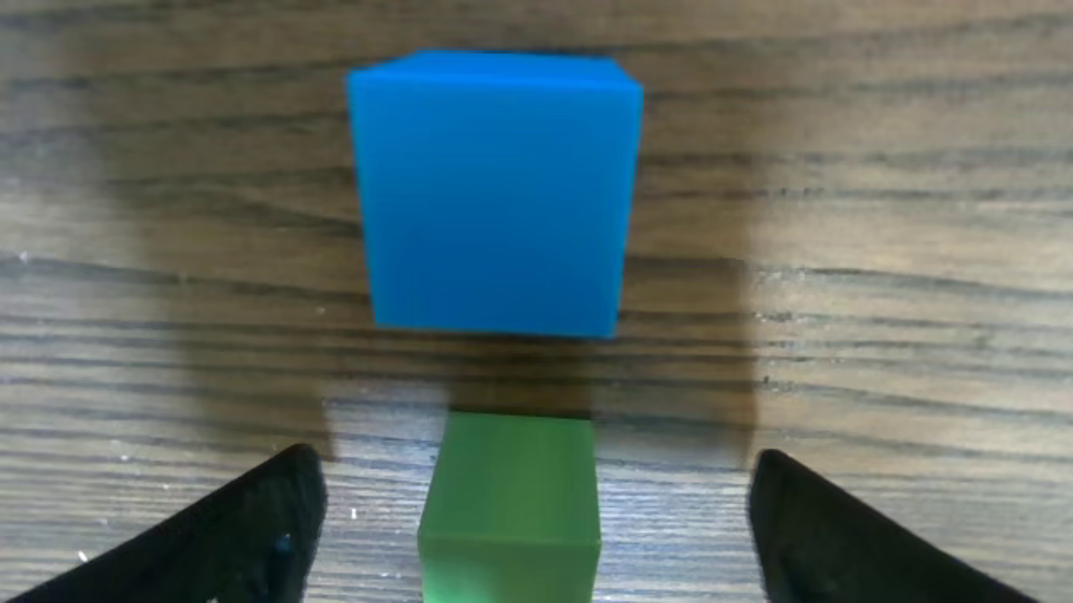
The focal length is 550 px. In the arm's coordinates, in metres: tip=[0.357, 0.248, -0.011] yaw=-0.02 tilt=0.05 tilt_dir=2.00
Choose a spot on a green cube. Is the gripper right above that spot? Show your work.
Green cube: at (508, 486)
Where the gripper would land: (535, 475)
Gap right in the image ≈ -0.003 m
Gap up in the image ≈ 0.008 m
Image right, in the arm's axes = (cos(yaw), sin(yaw)) = (cos(-0.02), sin(-0.02)) = (1.000, -0.020)
Image up, in the arm's axes = (-sin(yaw), cos(yaw)) = (0.020, 1.000)
Move = gap right * image right + gap up * image up = -0.003 * (1.000, -0.020) + 0.008 * (0.020, 1.000) = (-0.003, 0.008) m
New position = tip + move = (0.357, 0.248) + (-0.003, 0.008) = (0.354, 0.256) m
Length of the move = sqrt((-0.003)^2 + 0.008^2) = 0.009 m
Lined up (within 0.02 m)? 0.009 < 0.02, so yes
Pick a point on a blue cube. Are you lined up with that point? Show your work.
Blue cube: at (495, 193)
Where the gripper would land: (535, 475)
Gap right in the image ≈ -0.004 m
Gap up in the image ≈ 0.057 m
Image right, in the arm's axes = (cos(yaw), sin(yaw)) = (cos(-0.02), sin(-0.02)) = (1.000, -0.020)
Image up, in the arm's axes = (-sin(yaw), cos(yaw)) = (0.020, 1.000)
Move = gap right * image right + gap up * image up = -0.004 * (1.000, -0.020) + 0.057 * (0.020, 1.000) = (-0.003, 0.057) m
New position = tip + move = (0.357, 0.248) + (-0.003, 0.057) = (0.354, 0.305) m
Length of the move = sqrt((-0.003)^2 + 0.057^2) = 0.057 m
Lined up (within 0.02 m)? 0.057 >= 0.02, so no
